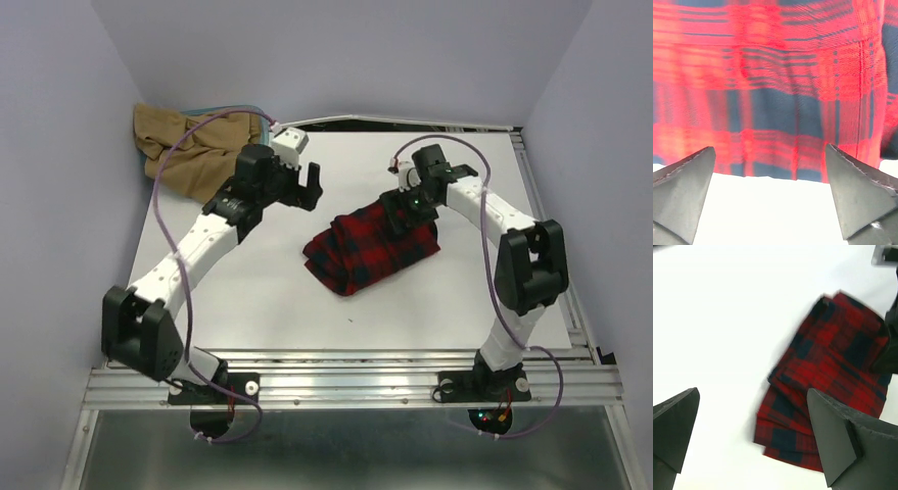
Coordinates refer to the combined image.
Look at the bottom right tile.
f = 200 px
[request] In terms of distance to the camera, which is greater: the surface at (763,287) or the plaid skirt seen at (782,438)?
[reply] surface at (763,287)
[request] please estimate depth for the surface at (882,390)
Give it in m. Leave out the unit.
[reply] 0.397
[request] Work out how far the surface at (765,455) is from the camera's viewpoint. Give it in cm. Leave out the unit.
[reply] 35.4
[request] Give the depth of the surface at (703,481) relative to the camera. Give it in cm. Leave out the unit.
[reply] 33.0
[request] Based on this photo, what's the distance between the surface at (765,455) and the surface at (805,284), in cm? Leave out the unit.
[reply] 38.5
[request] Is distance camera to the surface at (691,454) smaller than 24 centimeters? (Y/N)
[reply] N
